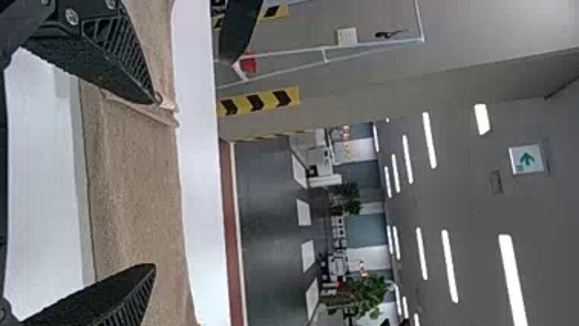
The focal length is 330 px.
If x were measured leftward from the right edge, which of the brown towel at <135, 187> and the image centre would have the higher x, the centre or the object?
the object
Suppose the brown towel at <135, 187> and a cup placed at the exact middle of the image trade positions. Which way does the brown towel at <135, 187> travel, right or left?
right
